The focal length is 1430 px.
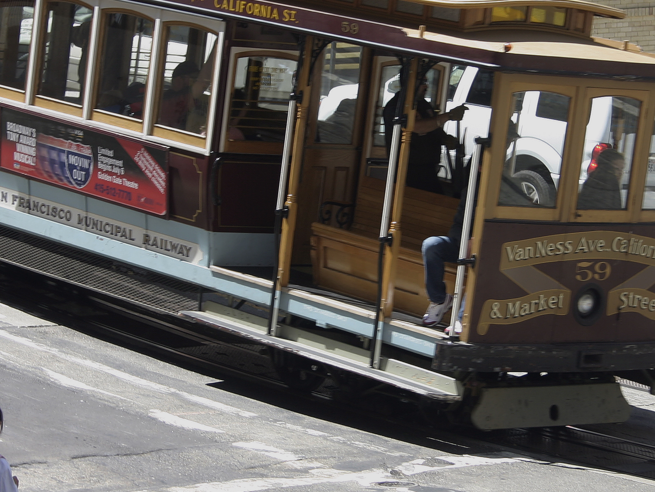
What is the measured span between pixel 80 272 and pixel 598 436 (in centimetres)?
429

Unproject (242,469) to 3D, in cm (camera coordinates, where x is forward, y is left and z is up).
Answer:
(833, 49, -129)

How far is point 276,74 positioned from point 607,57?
261 cm

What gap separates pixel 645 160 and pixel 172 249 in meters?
3.63

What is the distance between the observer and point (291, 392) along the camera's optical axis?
10.4 metres

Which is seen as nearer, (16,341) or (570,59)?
(570,59)

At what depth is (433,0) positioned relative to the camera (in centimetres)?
909

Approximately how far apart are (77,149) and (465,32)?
362cm

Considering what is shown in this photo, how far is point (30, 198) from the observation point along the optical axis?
11820mm

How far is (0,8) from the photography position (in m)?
11.9

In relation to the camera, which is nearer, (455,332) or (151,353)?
(455,332)

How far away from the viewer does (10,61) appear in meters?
11.9

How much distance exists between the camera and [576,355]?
9348mm

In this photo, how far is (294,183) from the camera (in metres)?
9.92

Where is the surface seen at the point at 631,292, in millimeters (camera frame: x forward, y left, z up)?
(9608, -2050, -312)

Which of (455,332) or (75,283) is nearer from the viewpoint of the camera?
(455,332)

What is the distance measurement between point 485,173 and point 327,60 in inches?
84.7

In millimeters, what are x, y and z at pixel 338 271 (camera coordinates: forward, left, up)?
(10171, -77, -183)

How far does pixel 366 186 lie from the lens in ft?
35.4

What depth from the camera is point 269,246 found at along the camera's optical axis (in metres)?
10.8

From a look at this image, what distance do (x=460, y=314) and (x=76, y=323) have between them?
3.91 m
